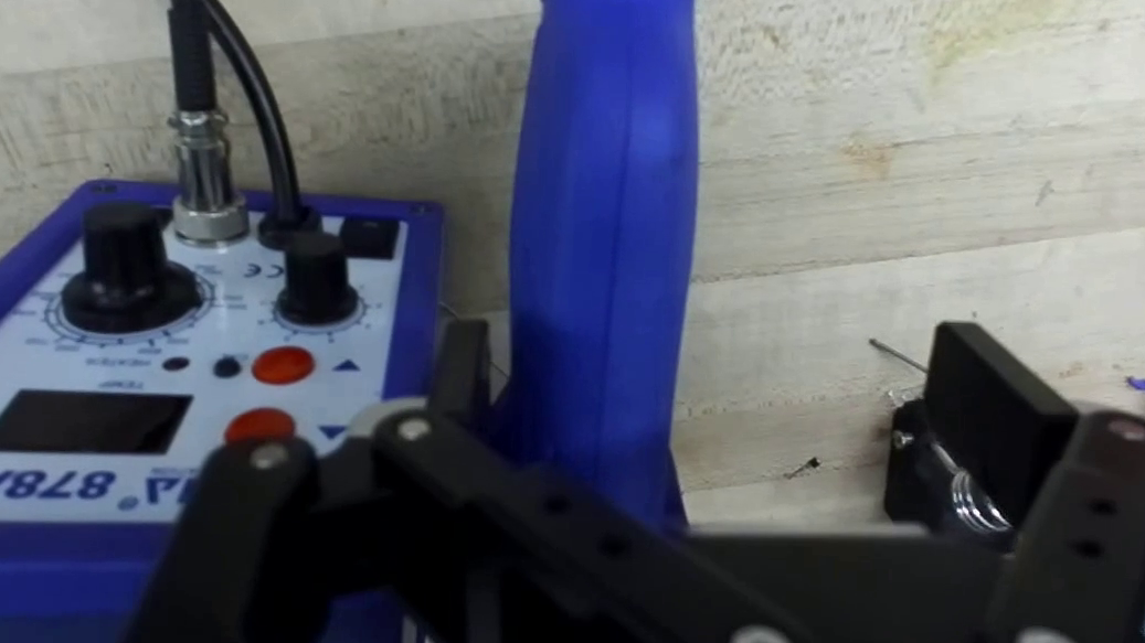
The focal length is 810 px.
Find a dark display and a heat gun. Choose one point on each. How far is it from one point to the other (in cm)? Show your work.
Dark display: pixel (85, 420), depth ≈ 14.7 cm
Heat gun: pixel (607, 197), depth ≈ 14.9 cm
Offset across the image ≈ 10.4 cm
Depth offset = 14.9 - 14.7 = 0.2 cm
Distance = √(offset across the image² + depth offset²) = √(10.4² + 0.2²) = 10.4 cm
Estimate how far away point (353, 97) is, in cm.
23.0
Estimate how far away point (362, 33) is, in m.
0.222
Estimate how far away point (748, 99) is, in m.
0.239
